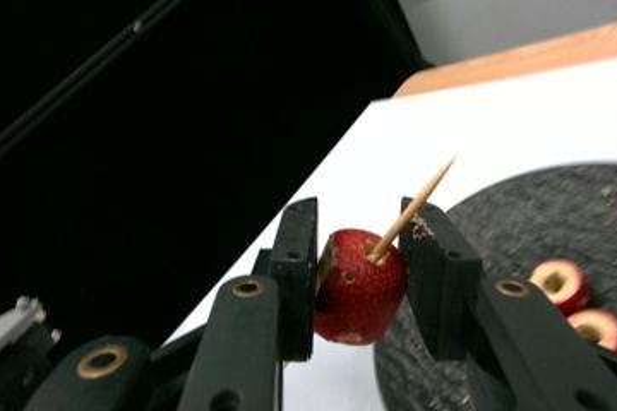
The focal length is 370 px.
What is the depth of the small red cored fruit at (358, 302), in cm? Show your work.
Actual span: about 2.9 cm
Endpoints: (354, 345), (366, 229)
Span in pixels = sqrt((366 - 354)^2 + (345 - 229)^2) = 117 px
Depth = focal length * actual span / span in pixels = 370 * 2.9 / 117 = 9.2 cm
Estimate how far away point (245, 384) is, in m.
0.05
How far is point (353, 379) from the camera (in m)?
0.27
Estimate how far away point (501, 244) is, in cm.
25.3
